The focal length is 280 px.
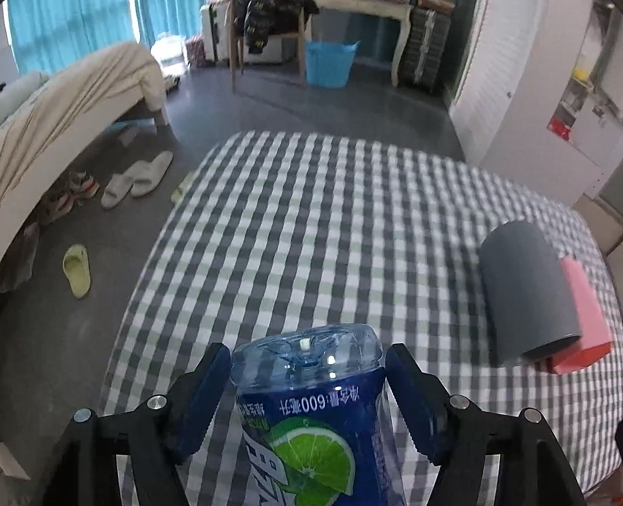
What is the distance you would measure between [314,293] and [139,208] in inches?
40.38

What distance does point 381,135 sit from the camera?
1.30 metres

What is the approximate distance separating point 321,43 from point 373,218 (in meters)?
1.80

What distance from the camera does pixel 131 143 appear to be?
1.22 m

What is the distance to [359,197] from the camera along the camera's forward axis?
9.92 inches

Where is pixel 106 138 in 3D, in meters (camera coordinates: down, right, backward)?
(-0.764, -1.290, -1.283)

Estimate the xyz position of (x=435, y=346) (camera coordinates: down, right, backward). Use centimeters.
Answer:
(6.6, 8.9, -17.5)

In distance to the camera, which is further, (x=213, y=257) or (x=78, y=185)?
(x=78, y=185)

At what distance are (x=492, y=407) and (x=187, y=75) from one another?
2.71 m

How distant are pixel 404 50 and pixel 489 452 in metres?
2.26

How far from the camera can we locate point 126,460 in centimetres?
11.2

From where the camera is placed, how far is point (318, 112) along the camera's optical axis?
140.0 cm

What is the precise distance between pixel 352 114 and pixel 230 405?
1.57 m

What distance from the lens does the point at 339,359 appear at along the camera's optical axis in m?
0.10

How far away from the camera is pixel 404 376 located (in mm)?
88

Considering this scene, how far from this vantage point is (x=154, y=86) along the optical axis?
104.8 cm

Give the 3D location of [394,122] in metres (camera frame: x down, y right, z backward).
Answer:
(-0.754, 0.472, -1.407)

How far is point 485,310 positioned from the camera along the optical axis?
0.19 m

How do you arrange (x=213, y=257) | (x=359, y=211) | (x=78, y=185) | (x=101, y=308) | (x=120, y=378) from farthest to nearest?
(x=78, y=185) → (x=101, y=308) → (x=359, y=211) → (x=213, y=257) → (x=120, y=378)

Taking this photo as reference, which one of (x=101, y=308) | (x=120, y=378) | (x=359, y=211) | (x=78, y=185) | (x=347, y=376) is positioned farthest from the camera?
(x=78, y=185)

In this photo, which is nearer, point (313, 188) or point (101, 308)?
point (313, 188)

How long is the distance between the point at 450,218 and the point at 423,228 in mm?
39

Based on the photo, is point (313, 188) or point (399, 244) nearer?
point (399, 244)
